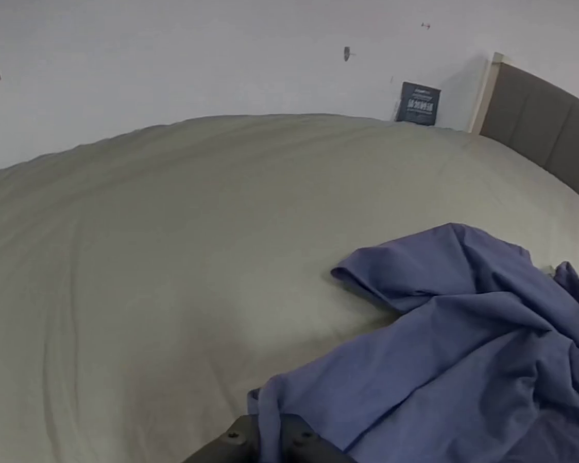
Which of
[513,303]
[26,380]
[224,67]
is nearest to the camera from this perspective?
[26,380]

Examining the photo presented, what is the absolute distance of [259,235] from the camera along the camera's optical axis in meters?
0.328

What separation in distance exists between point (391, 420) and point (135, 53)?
33.89 inches

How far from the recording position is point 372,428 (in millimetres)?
144

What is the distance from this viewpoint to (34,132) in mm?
591

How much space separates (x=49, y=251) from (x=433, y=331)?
0.426 m

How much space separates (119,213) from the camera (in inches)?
13.83

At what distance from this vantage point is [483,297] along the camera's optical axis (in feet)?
0.729

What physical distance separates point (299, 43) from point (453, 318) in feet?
2.587

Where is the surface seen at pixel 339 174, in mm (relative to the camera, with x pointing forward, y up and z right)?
(470, 94, 80)

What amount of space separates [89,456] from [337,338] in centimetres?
21.9

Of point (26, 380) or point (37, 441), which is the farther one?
point (26, 380)

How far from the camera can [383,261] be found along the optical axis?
27.1cm

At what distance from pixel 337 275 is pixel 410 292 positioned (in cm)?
7.0

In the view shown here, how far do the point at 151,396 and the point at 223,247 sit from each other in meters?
0.172

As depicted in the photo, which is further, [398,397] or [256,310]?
[256,310]

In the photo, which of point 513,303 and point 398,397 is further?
point 513,303

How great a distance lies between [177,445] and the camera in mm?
150

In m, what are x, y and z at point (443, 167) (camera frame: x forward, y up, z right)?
(0.567, 0.147, 0.324)

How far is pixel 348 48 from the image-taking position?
76.4 centimetres

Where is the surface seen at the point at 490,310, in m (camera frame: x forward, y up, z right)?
(0.217, -0.061, 0.181)

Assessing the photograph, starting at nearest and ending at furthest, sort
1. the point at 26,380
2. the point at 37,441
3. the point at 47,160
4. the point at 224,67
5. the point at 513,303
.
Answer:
the point at 37,441 < the point at 26,380 < the point at 513,303 < the point at 47,160 < the point at 224,67

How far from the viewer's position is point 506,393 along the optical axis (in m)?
0.168
